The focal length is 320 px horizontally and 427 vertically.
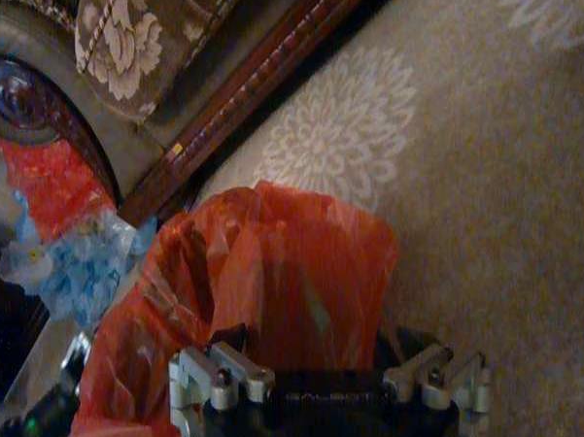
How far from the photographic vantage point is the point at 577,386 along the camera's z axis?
28.5 cm

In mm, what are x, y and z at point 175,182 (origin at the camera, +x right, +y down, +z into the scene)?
(-346, -81, 953)

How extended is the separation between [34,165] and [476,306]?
4.913 ft

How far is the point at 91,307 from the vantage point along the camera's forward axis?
1.144 metres

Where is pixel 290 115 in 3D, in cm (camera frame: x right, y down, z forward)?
(-0.5, -21.1, 86.9)

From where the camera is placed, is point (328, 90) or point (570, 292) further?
point (328, 90)

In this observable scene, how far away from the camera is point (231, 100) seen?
2.708ft

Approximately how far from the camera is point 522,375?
1.034 feet

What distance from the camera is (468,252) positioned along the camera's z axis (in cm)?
40.4

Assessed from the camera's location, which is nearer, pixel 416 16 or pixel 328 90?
pixel 416 16

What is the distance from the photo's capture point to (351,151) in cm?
64.0

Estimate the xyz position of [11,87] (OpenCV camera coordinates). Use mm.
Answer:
(-669, -233, 778)

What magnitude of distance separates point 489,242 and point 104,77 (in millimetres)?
769

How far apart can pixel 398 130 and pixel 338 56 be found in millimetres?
323

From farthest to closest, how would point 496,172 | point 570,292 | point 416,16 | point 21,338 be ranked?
point 21,338
point 416,16
point 496,172
point 570,292

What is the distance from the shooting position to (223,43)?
0.747m

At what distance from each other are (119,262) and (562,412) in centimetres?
127.6

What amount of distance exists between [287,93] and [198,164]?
299mm

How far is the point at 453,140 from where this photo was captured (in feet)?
1.604

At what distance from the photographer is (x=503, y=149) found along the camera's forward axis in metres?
0.427

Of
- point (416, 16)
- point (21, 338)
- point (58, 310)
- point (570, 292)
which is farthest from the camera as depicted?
point (21, 338)

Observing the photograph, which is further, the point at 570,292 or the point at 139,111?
the point at 139,111

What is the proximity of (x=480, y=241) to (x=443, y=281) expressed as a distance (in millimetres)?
60
